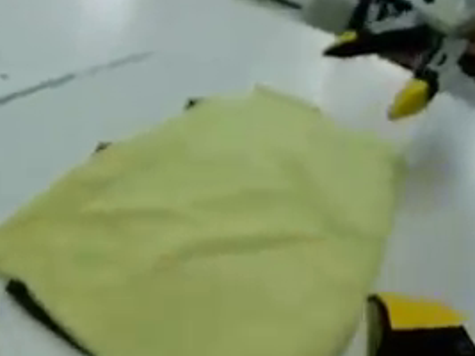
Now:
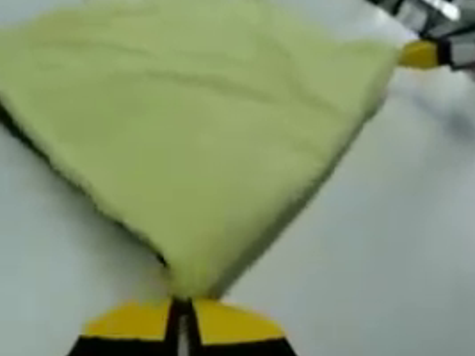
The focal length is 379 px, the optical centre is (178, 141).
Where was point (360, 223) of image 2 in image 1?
hidden
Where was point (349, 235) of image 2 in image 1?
out of view
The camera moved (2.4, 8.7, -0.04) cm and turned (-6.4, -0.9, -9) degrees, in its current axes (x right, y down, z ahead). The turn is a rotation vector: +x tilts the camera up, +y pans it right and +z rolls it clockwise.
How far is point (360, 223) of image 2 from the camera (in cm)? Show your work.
In image 1: hidden, so can't triangulate
Depth by eye ~ 20.3 cm
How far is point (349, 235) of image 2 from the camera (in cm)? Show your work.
In image 1: out of view, so can't triangulate
Depth by eye ~ 19.3 cm
